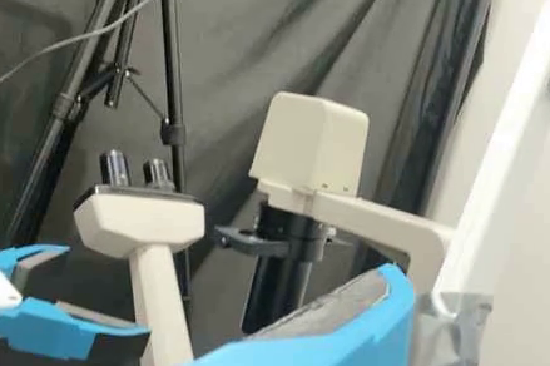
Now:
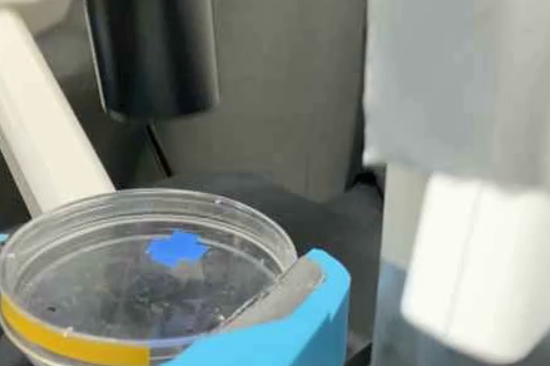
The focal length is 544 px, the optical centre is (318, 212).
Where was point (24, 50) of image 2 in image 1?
[169, 270]
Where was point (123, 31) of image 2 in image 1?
[267, 302]
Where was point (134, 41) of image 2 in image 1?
[270, 307]
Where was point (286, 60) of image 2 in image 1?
hidden
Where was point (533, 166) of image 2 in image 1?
out of view
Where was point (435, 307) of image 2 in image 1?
out of view
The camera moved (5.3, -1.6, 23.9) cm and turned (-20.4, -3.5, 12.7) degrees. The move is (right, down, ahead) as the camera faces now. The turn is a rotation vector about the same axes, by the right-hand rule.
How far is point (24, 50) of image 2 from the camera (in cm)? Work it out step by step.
Same point in image 1: (169, 270)
Lens distortion: small
Corrected for the turn = (169, 270) rotated by (20.4, 3.5, -12.7) degrees = (197, 104)
Parallax in x = 197 - 24 = 173 px
Pixels from centre = 197 - 318 = -121 px
Depth = (focal length · move right - pixels from centre · move ahead) / parallax = (544 · 5.3 - (-121) · 23.9) / 173 = (2883.2 - (-2891.9)) / 173 = 5775.1 / 173 = 33.4 cm
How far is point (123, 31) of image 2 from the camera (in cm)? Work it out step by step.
Same point in image 1: (267, 302)
Lens distortion: small
Corrected for the turn = (267, 302) rotated by (20.4, 3.5, -12.7) degrees = (300, 113)
Parallax in x = 300 - 123 = 177 px
Pixels from centre = 300 - 318 = -18 px
Depth = (focal length · move right - pixels from centre · move ahead) / parallax = (544 · 5.3 - (-18) · 23.9) / 177 = (2883.2 - (-430.2)) / 177 = 3313.4 / 177 = 18.7 cm
